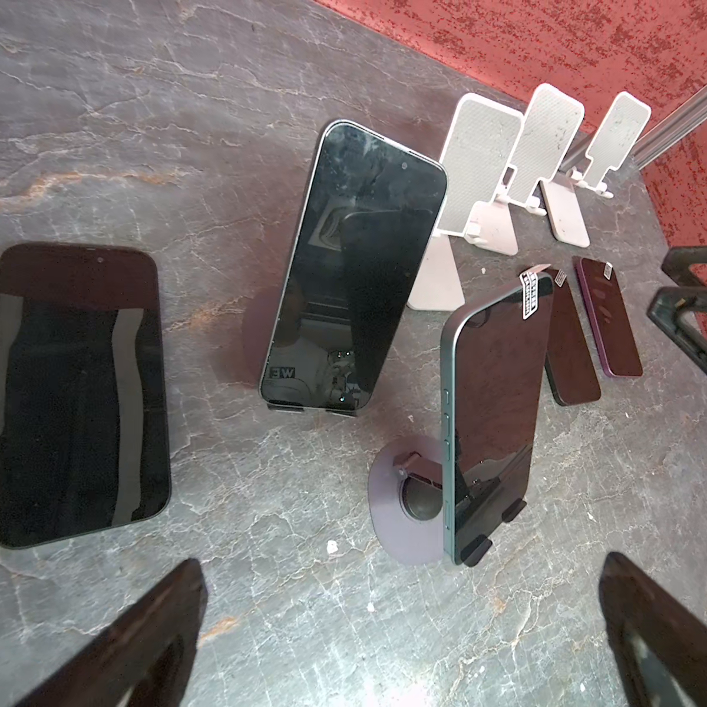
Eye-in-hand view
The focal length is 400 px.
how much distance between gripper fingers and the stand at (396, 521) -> 19.7 centimetres.
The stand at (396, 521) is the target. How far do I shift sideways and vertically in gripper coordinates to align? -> Left: 0.2 centimetres / down: 13.9 centimetres.
